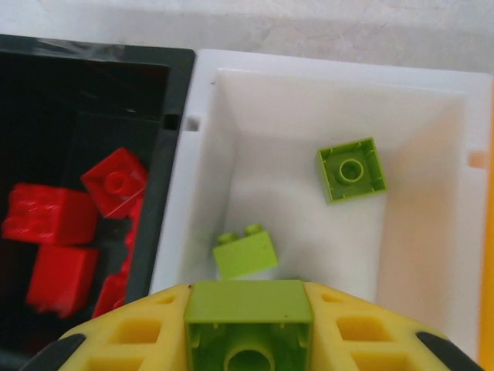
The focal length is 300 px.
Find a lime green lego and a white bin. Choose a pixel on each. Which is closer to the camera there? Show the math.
Lime green lego: pixel (245, 325), depth ≈ 7.2 cm
White bin: pixel (402, 249), depth ≈ 15.4 cm
Depths: 7.2 < 15.4
Closer to the camera: lime green lego
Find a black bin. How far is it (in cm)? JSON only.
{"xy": [78, 100], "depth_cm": 19.6}
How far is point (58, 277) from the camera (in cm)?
18.7
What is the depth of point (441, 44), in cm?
19.9
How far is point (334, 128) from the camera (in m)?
0.17
